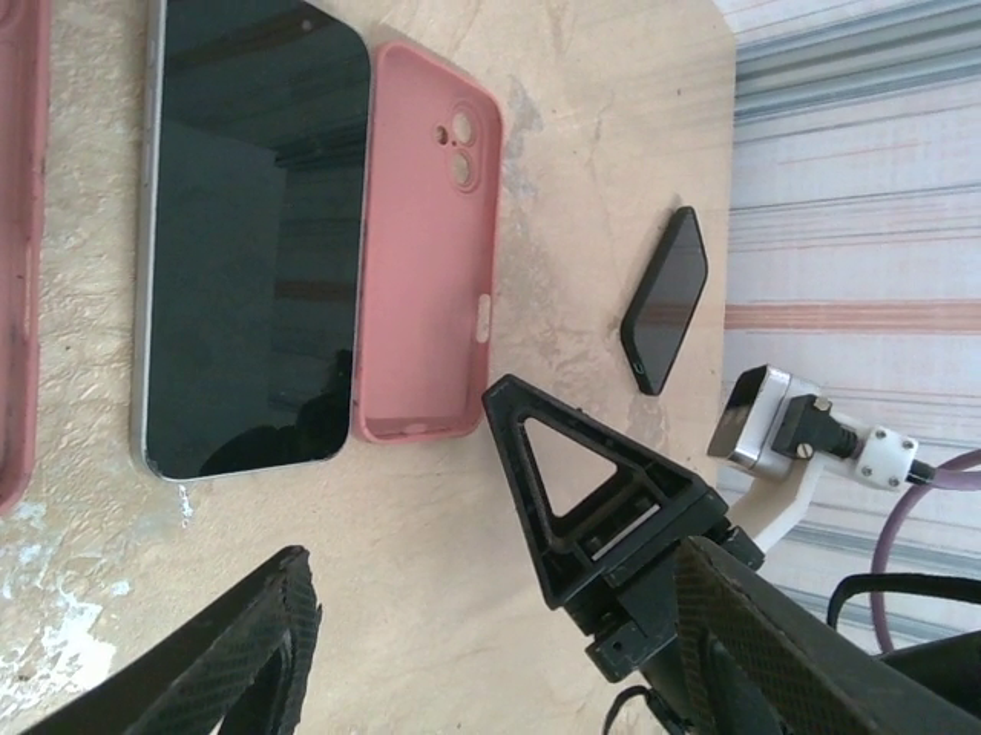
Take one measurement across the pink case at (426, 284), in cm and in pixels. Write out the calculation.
Physical size: about 15.3 cm
Edge pixels: (417, 439), (441, 62)
Size in pixels = sqrt((441 - 417)^2 + (439 - 62)^2) = 378 px
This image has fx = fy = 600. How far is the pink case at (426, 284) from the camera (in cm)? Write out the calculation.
Distance from the camera = focal length * physical size / size in pixels = 600 * 15.3 / 378 = 24.3 cm
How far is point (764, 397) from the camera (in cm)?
23.0
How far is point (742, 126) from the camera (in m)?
0.65
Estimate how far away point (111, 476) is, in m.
0.16
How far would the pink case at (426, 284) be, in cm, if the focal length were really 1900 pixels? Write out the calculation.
Distance from the camera = focal length * physical size / size in pixels = 1900 * 15.3 / 378 = 76.9 cm
